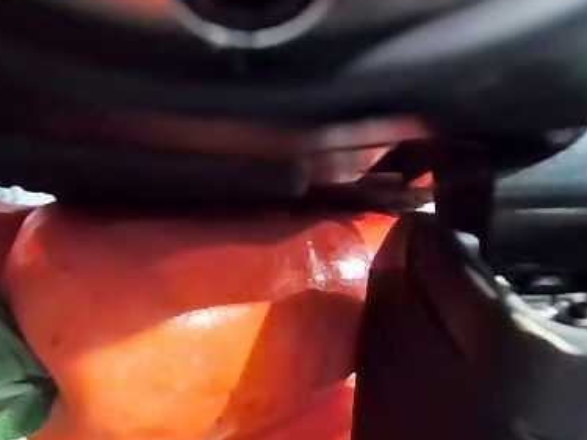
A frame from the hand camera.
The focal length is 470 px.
<question>camera distance: the surface at <265, 202> less than the surface at <539, 420>? (yes/no)</question>
<answer>no</answer>
<question>Which one is deeper in the image, the surface at <8, 379> or the surface at <420, 190>?</question>
<answer>the surface at <420, 190></answer>
<question>What's the depth of the surface at <177, 390> in this frame, in mm?</question>
<answer>approx. 62 mm</answer>
<question>How far away does the surface at <547, 168> sit from the point where this was shot, in mm?</question>
<answer>approx. 59 mm</answer>
<question>Estimate the distance between the camera and the surface at <356, 169>. Use mm.</question>
<answer>approx. 65 mm</answer>
<question>Any idea how far the surface at <177, 390> is from the surface at <539, 420>, in mm?</question>
<answer>approx. 44 mm</answer>
